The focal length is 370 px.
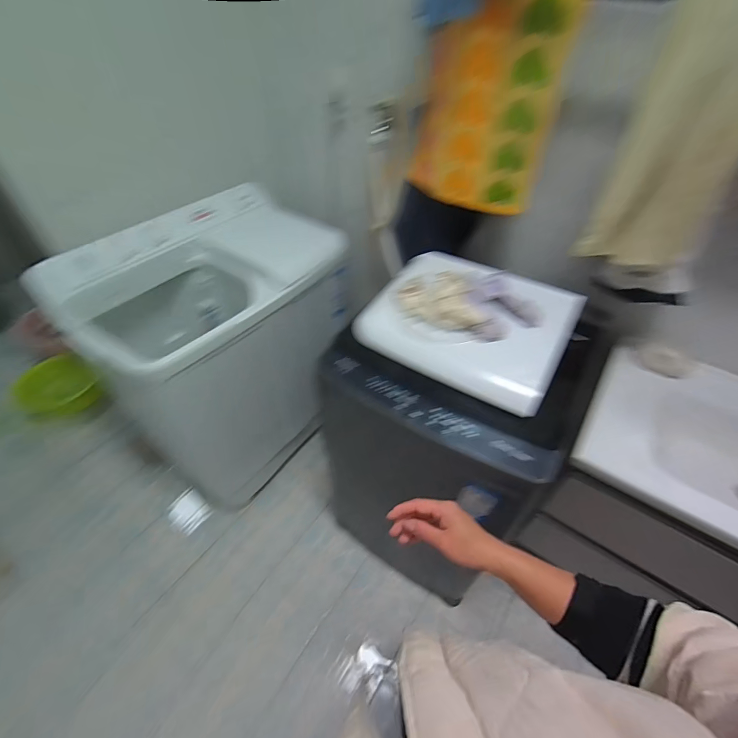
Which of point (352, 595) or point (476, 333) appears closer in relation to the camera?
point (476, 333)

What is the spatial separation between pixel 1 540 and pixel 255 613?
0.984 meters

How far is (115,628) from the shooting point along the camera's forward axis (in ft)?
3.759

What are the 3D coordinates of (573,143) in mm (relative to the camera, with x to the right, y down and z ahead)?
(393, -429, 707)

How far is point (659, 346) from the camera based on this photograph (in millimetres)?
870

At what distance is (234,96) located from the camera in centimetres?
112.7

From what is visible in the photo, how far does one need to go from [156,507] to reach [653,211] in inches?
66.77

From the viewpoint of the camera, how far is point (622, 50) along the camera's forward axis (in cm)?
57.2

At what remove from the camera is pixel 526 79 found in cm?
70.8

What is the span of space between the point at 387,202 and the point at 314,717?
146.9cm

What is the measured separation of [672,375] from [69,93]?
159.5cm

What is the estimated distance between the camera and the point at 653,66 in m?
0.545

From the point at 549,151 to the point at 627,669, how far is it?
0.853 m

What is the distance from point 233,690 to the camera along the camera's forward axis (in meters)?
1.054

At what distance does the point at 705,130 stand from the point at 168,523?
5.656ft

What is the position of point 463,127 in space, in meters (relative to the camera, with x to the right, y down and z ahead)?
(0.214, -0.535, 0.832)

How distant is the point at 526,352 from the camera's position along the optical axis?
2.306 ft

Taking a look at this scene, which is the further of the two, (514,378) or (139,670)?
(139,670)

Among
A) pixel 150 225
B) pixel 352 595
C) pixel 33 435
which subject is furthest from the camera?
pixel 33 435

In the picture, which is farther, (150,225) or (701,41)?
(150,225)

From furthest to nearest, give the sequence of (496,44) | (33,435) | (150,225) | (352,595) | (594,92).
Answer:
(33,435) → (352,595) → (150,225) → (496,44) → (594,92)

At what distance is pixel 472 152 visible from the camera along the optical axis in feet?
2.822

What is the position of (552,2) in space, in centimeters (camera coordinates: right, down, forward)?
(30.2, -59.4, 61.0)
